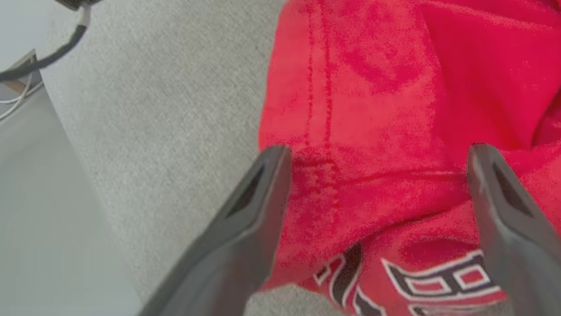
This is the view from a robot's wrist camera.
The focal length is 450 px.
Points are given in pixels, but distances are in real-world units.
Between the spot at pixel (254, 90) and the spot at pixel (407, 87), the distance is 11.5 centimeters.
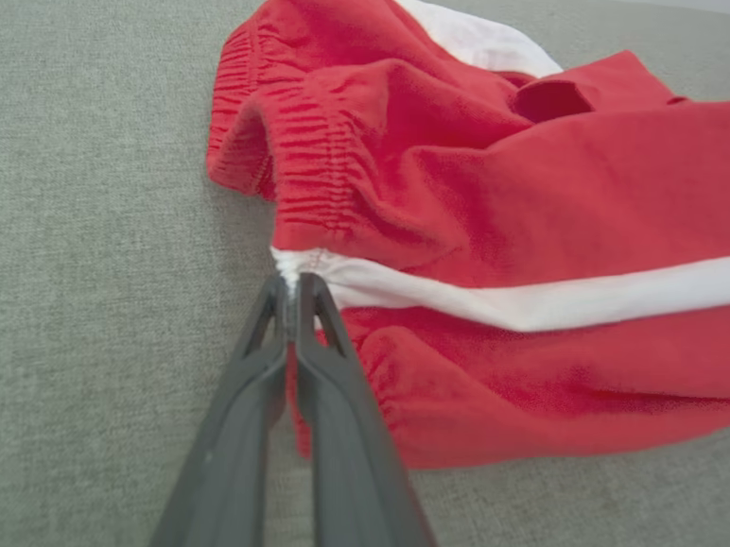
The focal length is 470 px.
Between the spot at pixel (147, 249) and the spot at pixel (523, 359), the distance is 10.7 centimeters.
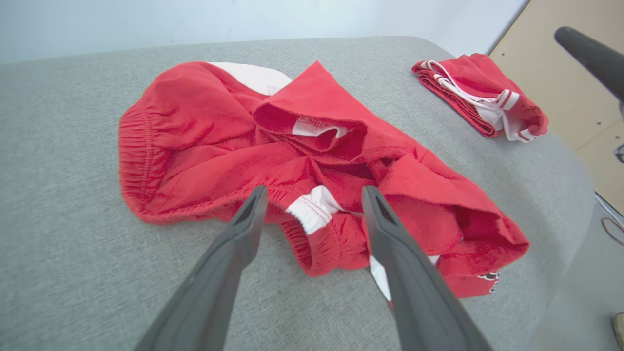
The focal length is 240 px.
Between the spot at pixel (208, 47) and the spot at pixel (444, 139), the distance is 30.0 centimeters.
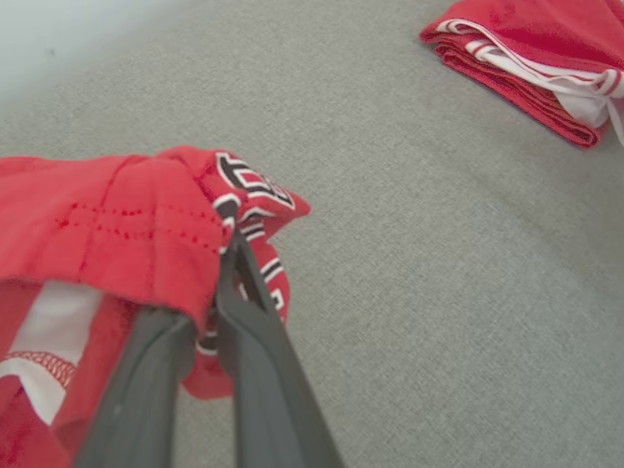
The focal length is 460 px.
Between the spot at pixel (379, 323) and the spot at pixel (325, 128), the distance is 13.6 centimeters.
